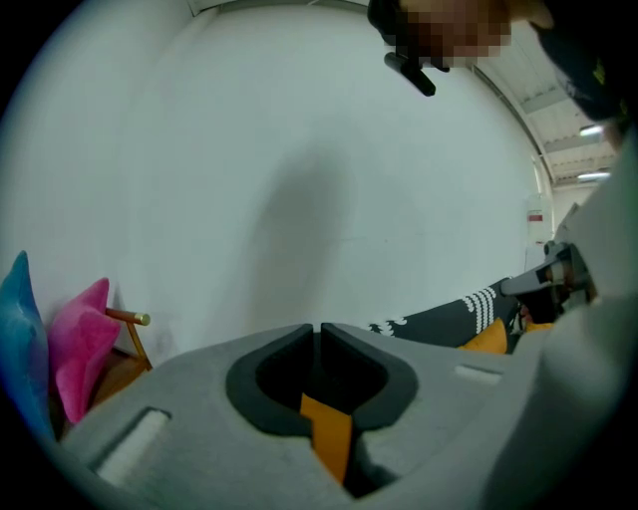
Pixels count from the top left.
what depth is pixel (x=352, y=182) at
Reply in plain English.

Approximately 416mm.

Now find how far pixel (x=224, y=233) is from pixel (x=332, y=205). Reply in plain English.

Estimated: 311mm.

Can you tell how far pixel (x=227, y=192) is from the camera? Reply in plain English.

It's 366mm away.

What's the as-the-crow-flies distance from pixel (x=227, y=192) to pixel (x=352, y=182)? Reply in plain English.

approx 358mm

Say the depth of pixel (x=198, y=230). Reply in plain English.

Somewhere near 361mm.

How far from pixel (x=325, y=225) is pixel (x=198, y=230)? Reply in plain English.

It comes to 364mm.

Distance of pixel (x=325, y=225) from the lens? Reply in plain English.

That's 415mm.

